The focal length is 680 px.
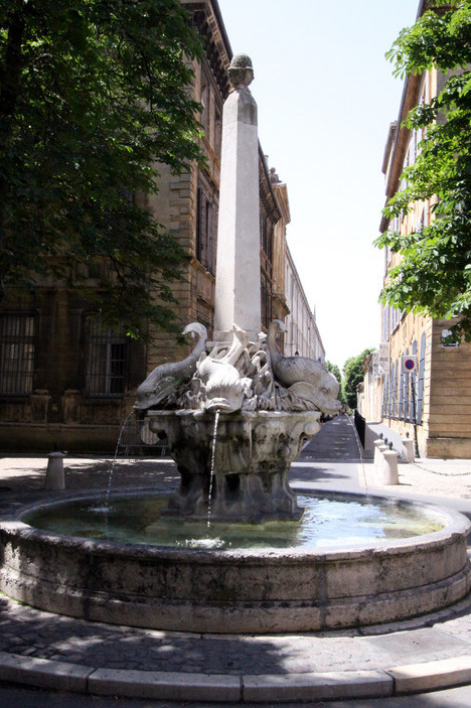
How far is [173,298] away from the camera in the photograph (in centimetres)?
1770

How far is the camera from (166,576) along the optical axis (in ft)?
16.4

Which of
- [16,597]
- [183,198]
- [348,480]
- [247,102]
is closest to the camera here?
[16,597]

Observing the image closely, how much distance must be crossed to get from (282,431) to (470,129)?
8.67m

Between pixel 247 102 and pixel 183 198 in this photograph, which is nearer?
pixel 247 102

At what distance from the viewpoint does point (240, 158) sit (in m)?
7.88

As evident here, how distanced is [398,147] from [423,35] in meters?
26.7

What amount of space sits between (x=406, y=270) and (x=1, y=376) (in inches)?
607

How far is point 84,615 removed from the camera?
5193 millimetres

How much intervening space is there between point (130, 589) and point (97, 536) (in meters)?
1.82

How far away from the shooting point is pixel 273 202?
44.9 m

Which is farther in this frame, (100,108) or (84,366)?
(84,366)

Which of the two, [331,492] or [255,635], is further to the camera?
[331,492]

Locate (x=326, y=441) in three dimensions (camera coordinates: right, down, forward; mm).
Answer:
(4320, 4153, 32053)

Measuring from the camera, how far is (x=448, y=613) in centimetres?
550

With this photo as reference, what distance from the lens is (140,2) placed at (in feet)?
38.9

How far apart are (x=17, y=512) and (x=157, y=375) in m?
2.06

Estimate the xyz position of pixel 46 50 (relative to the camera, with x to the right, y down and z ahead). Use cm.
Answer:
(-340, -547, 1225)

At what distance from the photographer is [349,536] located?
22.9 feet

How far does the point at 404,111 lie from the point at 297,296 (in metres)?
38.1

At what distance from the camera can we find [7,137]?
10025 mm

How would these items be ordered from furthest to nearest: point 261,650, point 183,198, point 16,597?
point 183,198 > point 16,597 > point 261,650

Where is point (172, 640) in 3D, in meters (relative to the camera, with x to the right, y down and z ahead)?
(-0.44, 2.01, 4.76)
